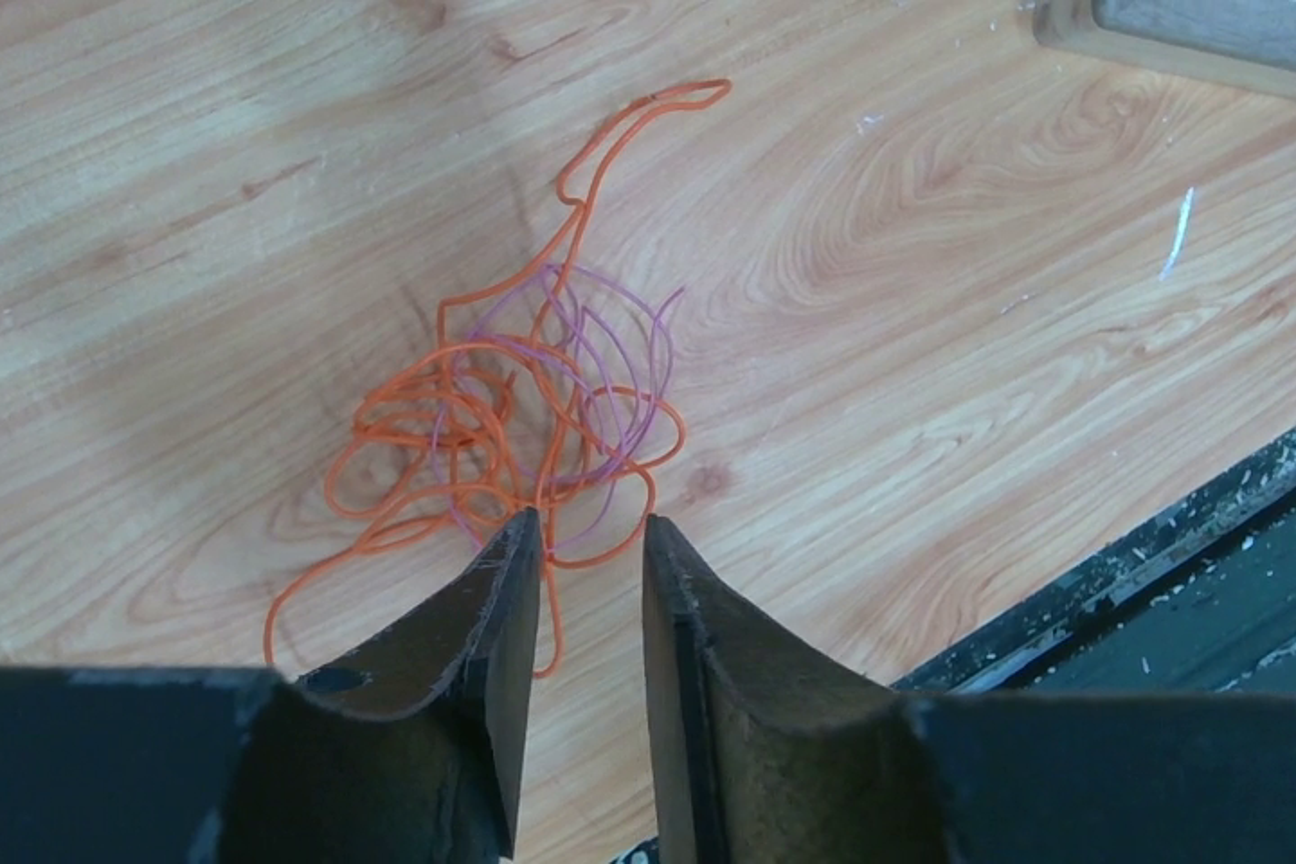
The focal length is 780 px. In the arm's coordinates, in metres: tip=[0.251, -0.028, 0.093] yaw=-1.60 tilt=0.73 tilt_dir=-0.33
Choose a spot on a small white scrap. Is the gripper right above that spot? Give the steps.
Small white scrap: pixel (1185, 211)
Where the gripper would land: (513, 440)
Error right in the picture ≈ 0.256 m
Error up in the picture ≈ 0.077 m
Picture right, in the arm's axes = (cos(yaw), sin(yaw)) = (cos(-1.60), sin(-1.60)) = (-0.029, -1.000)
Picture up, in the arm's axes = (-sin(yaw), cos(yaw)) = (1.000, -0.029)
Move = error right × picture right + error up × picture up = 0.256 × (-0.029, -1.000) + 0.077 × (1.000, -0.029) = (0.070, -0.258) m
New position = tip + move = (0.251, -0.028) + (0.070, -0.258) = (0.321, -0.286) m
Length of the move = √(0.070² + (-0.258)²) = 0.267 m
Lined up (within 0.02 m)? 0.267 ≥ 0.02, so no
